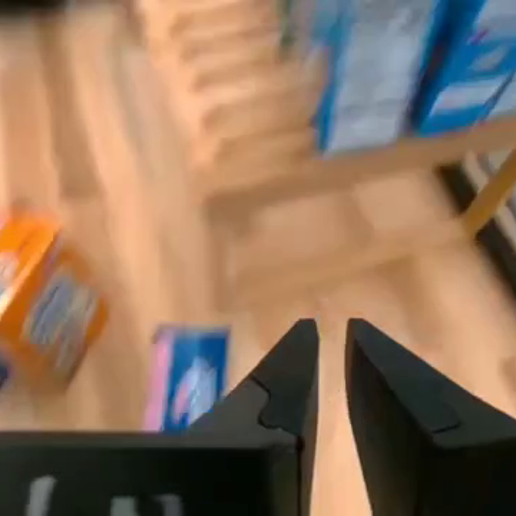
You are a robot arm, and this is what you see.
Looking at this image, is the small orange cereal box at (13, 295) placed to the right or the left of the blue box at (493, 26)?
left

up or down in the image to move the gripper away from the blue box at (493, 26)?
down

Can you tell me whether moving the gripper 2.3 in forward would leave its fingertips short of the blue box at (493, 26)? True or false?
true

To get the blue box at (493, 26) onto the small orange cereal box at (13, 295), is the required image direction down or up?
down

